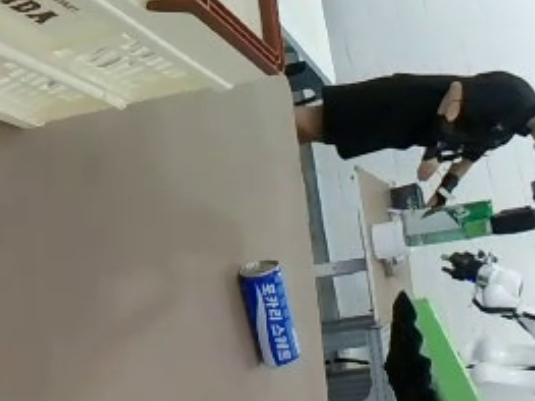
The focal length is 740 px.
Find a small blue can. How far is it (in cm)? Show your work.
Pixel: (259, 277)
Endpoints: (257, 263), (281, 364)
Span in the image = sqrt((281 - 257)**2 + (364 - 263)**2) = 104 px
Actual span ~ 13.6 cm
Distance from the camera = focal length * actual span / span in the image = 740 * 13.6 / 104 = 96.8 cm
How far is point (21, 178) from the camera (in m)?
0.54
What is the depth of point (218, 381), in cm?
79.0
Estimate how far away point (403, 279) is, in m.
3.02
